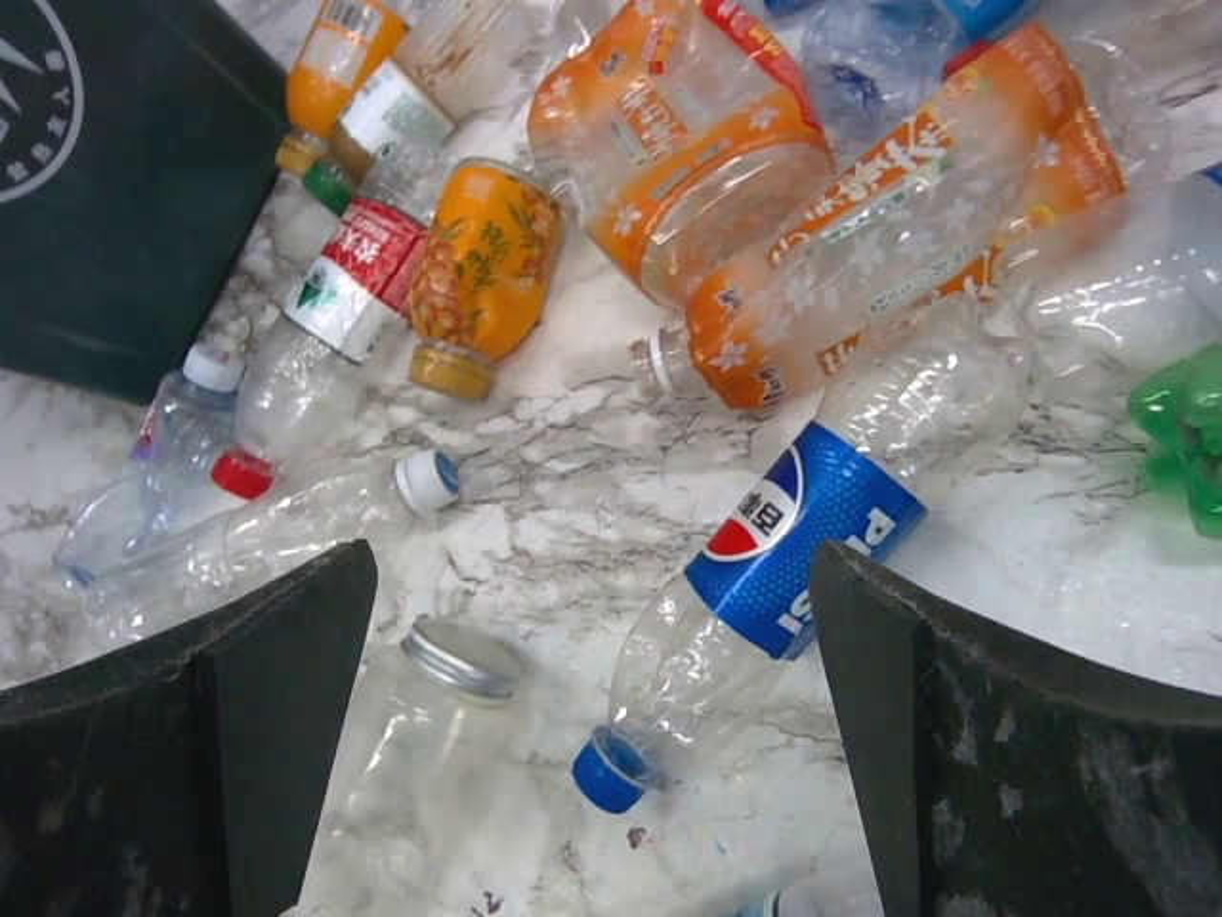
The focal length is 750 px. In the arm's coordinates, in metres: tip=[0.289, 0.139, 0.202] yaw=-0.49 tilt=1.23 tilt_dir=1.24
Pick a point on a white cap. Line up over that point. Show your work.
White cap: at (426, 476)
Going straight down, the gripper lands at: (761, 628)
Gap right in the picture ≈ -0.170 m
Gap up in the picture ≈ 0.087 m
Picture right, in the arm's axes = (cos(yaw), sin(yaw)) = (cos(-0.49), sin(-0.49)) = (0.882, -0.471)
Picture up, in the arm's axes = (-sin(yaw), cos(yaw)) = (0.471, 0.882)
Move = gap right × picture right + gap up × picture up = -0.170 × (0.882, -0.471) + 0.087 × (0.471, 0.882) = (-0.109, 0.157) m
New position = tip + move = (0.289, 0.139) + (-0.109, 0.157) = (0.180, 0.296) m
Length of the move = √((-0.109)² + 0.157²) = 0.191 m
Lined up before the move (within 0.02 m)? 0.191 ≥ 0.02, so no
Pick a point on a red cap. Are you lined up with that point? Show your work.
Red cap: at (239, 472)
Going straight down, the gripper lands at: (761, 628)
Gap right in the picture ≈ -0.293 m
Gap up in the picture ≈ 0.102 m
Picture right, in the arm's axes = (cos(yaw), sin(yaw)) = (cos(-0.49), sin(-0.49)) = (0.882, -0.471)
Picture up, in the arm's axes = (-sin(yaw), cos(yaw)) = (0.471, 0.882)
Move = gap right × picture right + gap up × picture up = -0.293 × (0.882, -0.471) + 0.102 × (0.471, 0.882) = (-0.210, 0.228) m
New position = tip + move = (0.289, 0.139) + (-0.210, 0.228) = (0.079, 0.367) m
Length of the move = √((-0.210)² + 0.228²) = 0.310 m
Lined up (within 0.02 m)? 0.310 ≥ 0.02, so no
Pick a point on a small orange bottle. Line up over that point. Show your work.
Small orange bottle: at (354, 37)
Going straight down, the gripper lands at: (761, 628)
Gap right in the picture ≈ -0.223 m
Gap up in the picture ≈ 0.367 m
Picture right, in the arm's axes = (cos(yaw), sin(yaw)) = (cos(-0.49), sin(-0.49)) = (0.882, -0.471)
Picture up, in the arm's axes = (-sin(yaw), cos(yaw)) = (0.471, 0.882)
Move = gap right × picture right + gap up × picture up = -0.223 × (0.882, -0.471) + 0.367 × (0.471, 0.882) = (-0.024, 0.429) m
New position = tip + move = (0.289, 0.139) + (-0.024, 0.429) = (0.265, 0.568) m
Length of the move = √((-0.024)² + 0.429²) = 0.430 m
Lined up before the move (within 0.02 m)? 0.430 ≥ 0.02, so no
